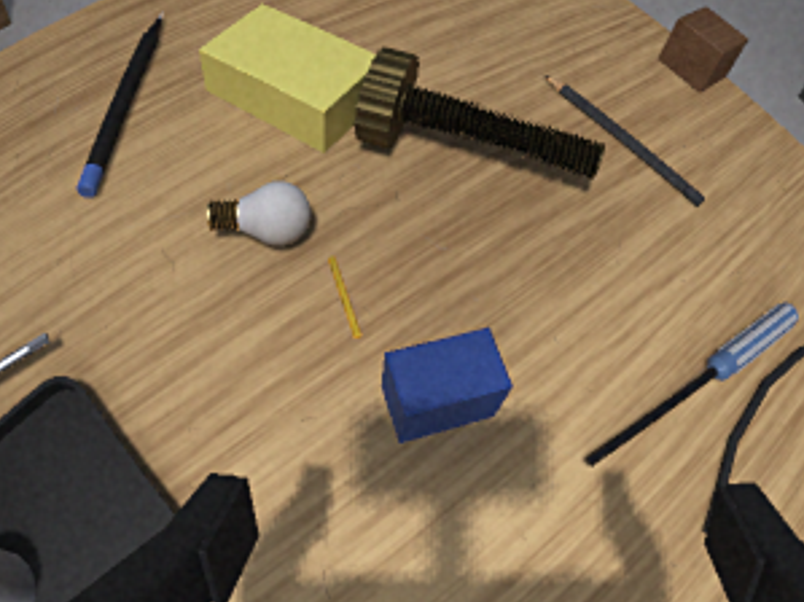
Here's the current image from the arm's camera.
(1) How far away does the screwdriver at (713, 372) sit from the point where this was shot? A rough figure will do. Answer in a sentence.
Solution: That's 27 cm.
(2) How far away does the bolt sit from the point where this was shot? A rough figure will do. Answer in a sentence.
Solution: That's 29 cm.
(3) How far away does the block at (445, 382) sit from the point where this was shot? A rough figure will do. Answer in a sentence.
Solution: That's 22 cm.
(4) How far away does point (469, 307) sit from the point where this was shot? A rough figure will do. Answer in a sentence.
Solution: That's 28 cm.
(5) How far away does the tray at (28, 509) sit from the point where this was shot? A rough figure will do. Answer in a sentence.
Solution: That's 20 cm.
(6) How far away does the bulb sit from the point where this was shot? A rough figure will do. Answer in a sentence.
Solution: That's 25 cm.
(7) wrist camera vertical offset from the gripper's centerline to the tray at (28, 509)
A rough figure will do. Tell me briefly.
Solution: Approximately 5 cm down.
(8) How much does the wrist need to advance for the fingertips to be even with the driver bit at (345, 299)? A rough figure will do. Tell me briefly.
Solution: 15 cm or so.
